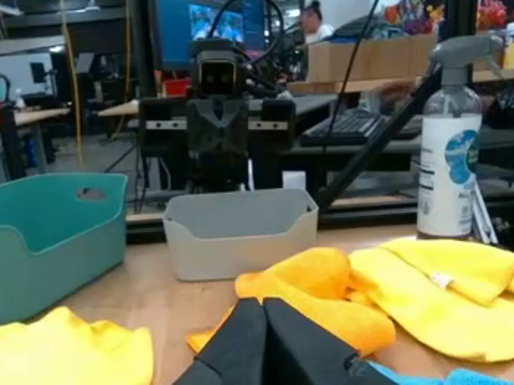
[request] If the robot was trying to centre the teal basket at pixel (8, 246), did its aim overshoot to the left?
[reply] no
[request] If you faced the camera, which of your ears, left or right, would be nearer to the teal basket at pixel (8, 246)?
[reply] right
